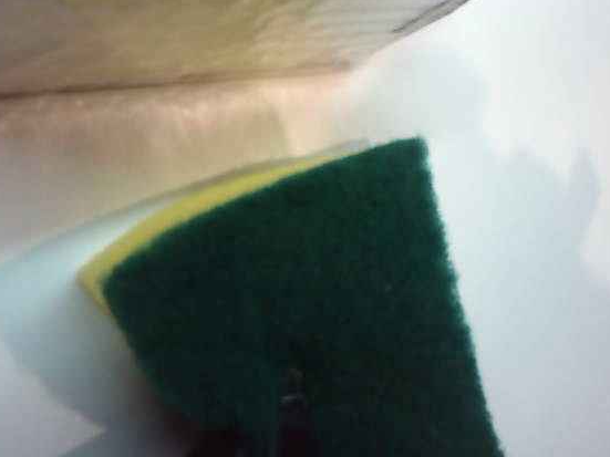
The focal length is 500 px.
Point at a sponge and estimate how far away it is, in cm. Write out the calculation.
Pixel: (309, 268)
Edge pixels: (146, 371), (456, 294)
Apparent size = √((456 − 146)² + (371 − 294)²) = 319 px
Real size ≈ 6.4 cm
Distance = focal length × real size ÷ apparent size = 500 × 6.4 ÷ 319 = 10.0 cm
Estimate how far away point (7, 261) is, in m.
0.09
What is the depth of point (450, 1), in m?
0.10
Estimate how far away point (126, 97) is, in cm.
10.0
